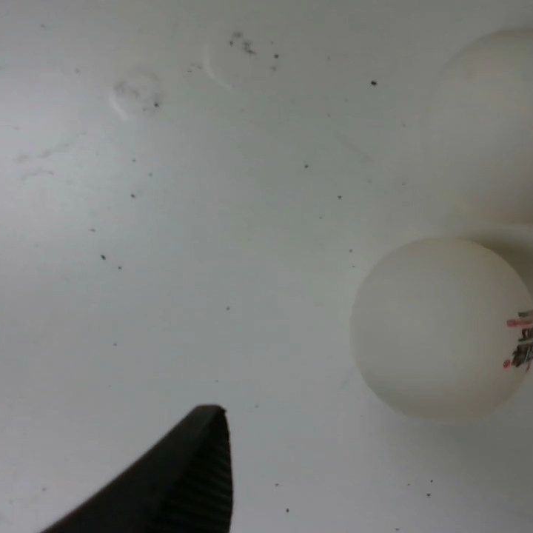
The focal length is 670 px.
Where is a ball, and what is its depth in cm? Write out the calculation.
Location: (442, 326)
Edge pixels: (443, 239), (443, 420)
Apparent size = 420 - 239 = 181 px
Physical size ~ 3.9 cm
Distance from the camera = focal length * physical size / apparent size = 670 * 3.9 / 181 = 14.4 cm
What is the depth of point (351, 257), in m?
0.168
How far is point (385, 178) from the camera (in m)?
0.166
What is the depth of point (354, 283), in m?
0.169
